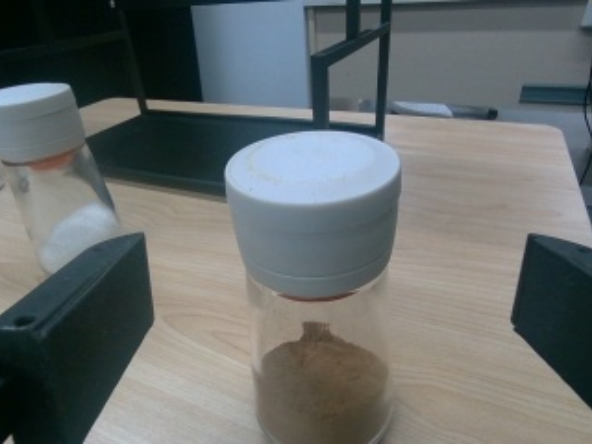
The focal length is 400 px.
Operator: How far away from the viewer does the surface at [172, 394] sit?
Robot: 244 mm
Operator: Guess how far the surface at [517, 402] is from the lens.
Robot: 224 mm
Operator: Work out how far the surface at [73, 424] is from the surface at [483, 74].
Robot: 1752 mm
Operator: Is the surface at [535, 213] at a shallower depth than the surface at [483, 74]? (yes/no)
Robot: yes
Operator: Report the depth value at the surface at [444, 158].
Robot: 515 mm
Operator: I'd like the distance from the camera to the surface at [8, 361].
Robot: 57 mm
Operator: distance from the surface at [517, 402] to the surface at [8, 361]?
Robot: 248 mm
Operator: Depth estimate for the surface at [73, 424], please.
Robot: 63 mm
